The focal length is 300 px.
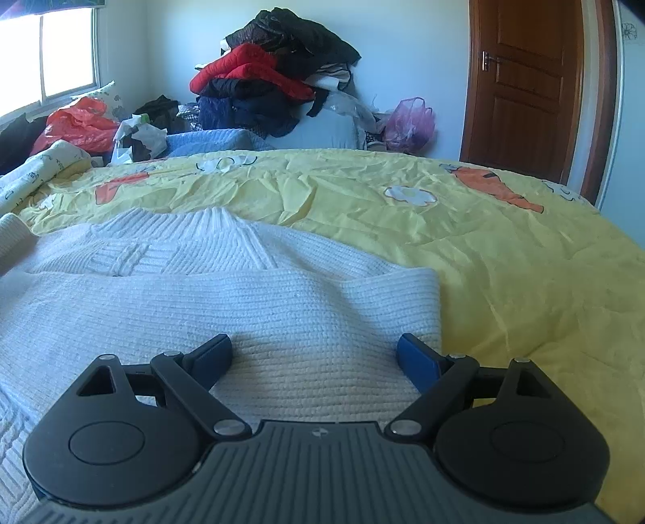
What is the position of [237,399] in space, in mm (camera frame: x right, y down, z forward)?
(-34, 54, 115)

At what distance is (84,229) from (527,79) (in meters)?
2.363

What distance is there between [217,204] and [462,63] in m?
2.041

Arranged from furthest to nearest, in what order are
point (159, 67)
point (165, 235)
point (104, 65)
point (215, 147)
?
point (159, 67) → point (104, 65) → point (215, 147) → point (165, 235)

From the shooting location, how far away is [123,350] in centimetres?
13.3

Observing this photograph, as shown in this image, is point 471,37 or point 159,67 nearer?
point 471,37

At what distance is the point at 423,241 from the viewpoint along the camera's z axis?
0.803ft

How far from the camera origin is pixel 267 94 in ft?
4.316

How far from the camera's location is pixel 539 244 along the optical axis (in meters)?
0.238

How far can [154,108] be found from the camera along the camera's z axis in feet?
6.618

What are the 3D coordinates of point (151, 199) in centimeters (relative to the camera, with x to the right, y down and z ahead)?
(-21.4, -9.0, 33.6)

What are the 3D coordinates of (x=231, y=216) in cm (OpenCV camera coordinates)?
(-7.9, -4.8, 26.1)

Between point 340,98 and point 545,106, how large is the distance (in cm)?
147.2

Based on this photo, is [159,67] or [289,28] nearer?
[289,28]

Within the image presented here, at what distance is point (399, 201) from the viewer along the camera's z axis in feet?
1.030

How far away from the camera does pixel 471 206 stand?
308 millimetres

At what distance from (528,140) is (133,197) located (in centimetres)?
228.2

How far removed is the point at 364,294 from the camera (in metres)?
0.166

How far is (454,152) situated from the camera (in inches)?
72.66

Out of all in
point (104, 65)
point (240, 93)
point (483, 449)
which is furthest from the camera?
point (104, 65)

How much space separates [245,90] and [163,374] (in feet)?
4.996

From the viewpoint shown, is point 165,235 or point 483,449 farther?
point 165,235

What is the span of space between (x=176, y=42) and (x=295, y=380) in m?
2.903
